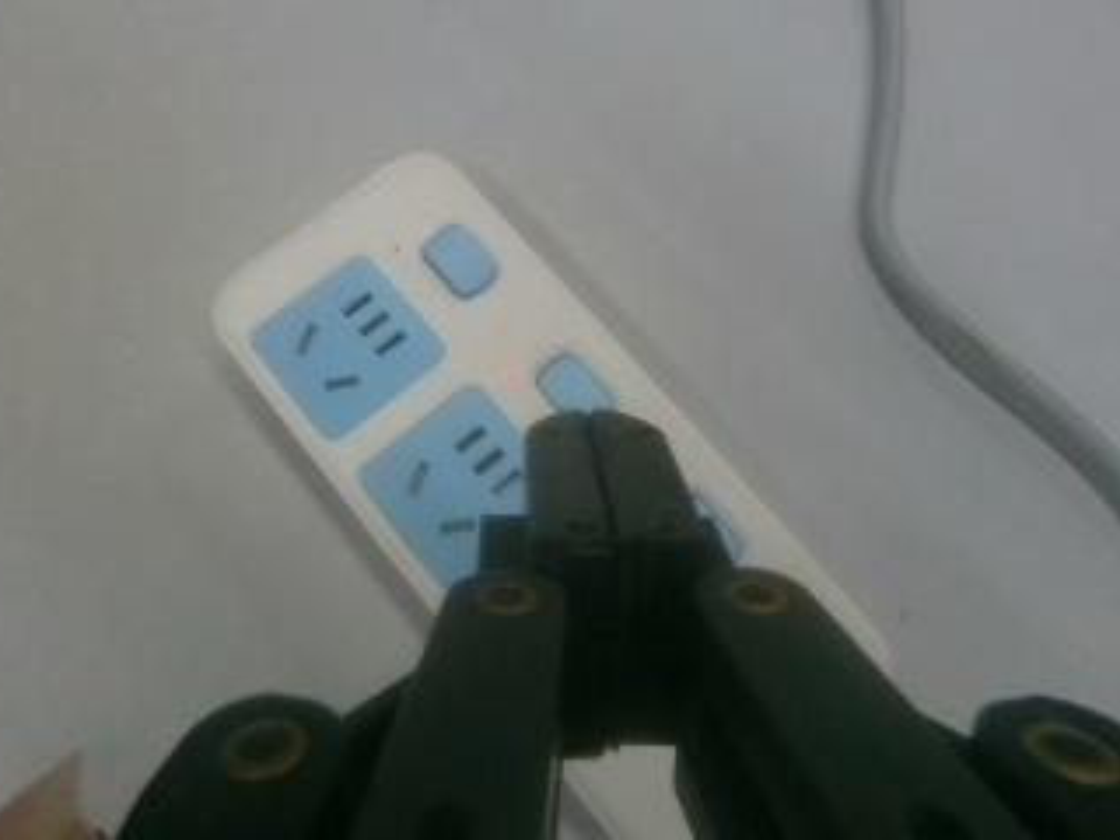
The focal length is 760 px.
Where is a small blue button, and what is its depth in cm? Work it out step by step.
Position in the image: (456, 253)
Opposite edges: (434, 234), (485, 286)
Apparent span = sqrt((485 - 434)^2 + (286 - 234)^2) = 73 px
True span: about 1.8 cm
Depth = focal length * true span / apparent span = 760 * 1.8 / 73 = 18.7 cm
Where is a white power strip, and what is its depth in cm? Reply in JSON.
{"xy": [411, 337], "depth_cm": 17.5}
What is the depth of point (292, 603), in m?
0.189
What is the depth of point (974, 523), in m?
0.195
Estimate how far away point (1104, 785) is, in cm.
5.2
